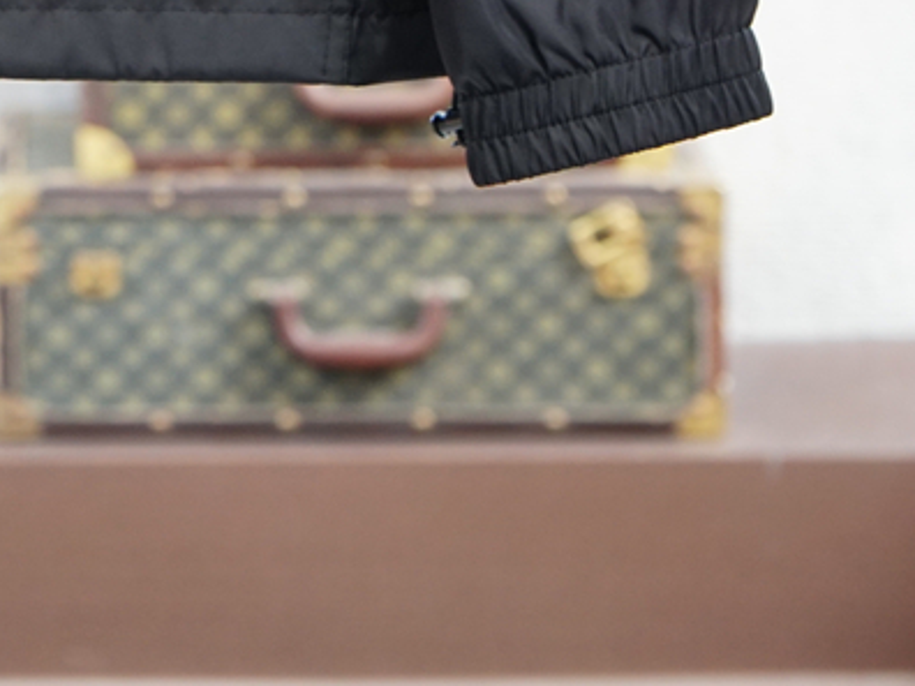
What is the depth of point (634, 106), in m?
2.072
